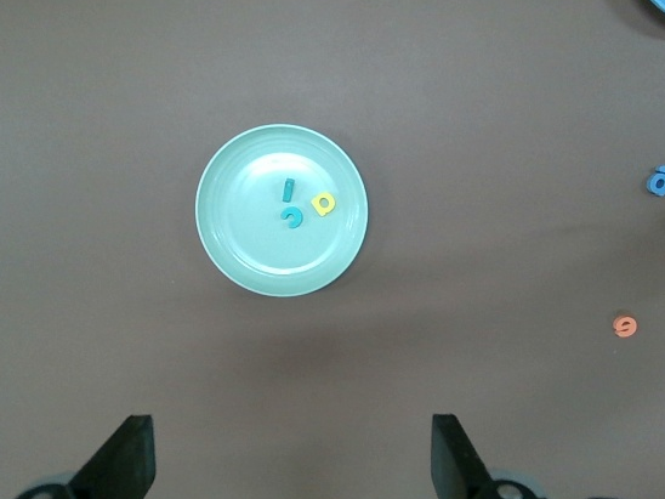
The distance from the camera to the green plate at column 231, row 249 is 55.7 cm.
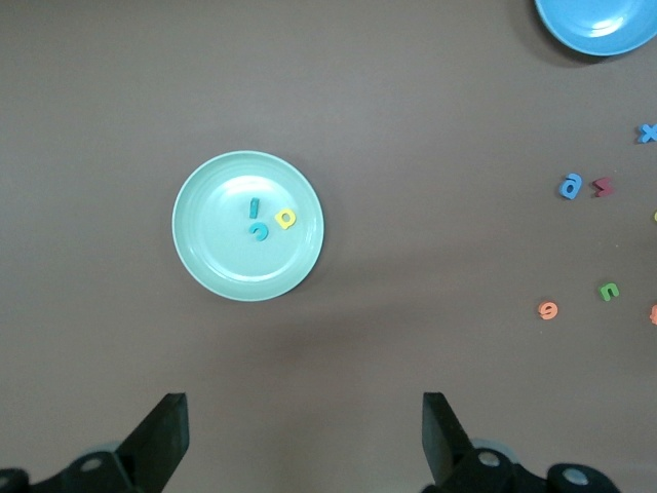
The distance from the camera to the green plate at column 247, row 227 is 54.0 cm.
